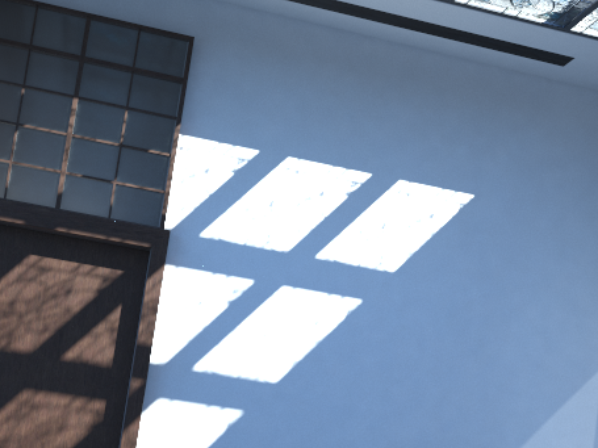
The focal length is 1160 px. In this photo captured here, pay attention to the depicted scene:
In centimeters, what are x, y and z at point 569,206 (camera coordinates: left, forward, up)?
(-190, 817, 12)

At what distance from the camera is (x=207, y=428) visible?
7.41 meters

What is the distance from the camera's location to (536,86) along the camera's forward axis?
828 centimetres

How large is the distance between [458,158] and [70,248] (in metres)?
2.67

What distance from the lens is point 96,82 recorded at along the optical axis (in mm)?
7626

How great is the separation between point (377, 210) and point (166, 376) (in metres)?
1.80

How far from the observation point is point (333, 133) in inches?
312

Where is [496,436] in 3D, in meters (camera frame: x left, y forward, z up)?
(-1.34, 7.78, -1.44)

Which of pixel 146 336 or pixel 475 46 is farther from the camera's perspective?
pixel 475 46

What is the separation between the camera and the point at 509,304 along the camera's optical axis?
7960mm

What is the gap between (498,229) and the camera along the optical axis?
8039mm

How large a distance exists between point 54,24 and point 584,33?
3.33m

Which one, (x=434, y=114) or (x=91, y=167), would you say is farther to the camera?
(x=434, y=114)

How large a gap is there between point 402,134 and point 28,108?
2.44 metres

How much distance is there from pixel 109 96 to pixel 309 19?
142 centimetres

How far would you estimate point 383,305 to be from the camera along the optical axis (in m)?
7.78

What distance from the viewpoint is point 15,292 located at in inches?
291

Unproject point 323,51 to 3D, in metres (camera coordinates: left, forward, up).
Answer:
(-0.17, 8.01, 1.14)

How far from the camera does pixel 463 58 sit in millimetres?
8197

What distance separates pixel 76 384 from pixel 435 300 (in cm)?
243
